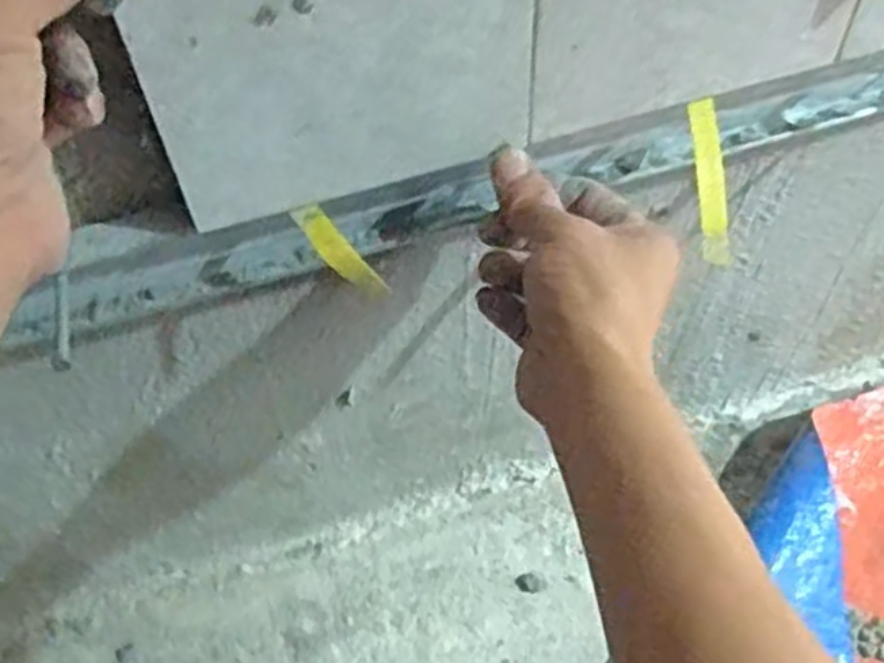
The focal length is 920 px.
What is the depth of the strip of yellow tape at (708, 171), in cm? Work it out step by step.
Edges: (700, 99), (720, 264)
True span ≈ 7.5 cm
Span in pixels = sqrt((720 - 700)^2 + (264 - 99)^2) = 166 px
Distance = focal length * true span / span in pixels = 920 * 7.5 / 166 = 41.6 cm
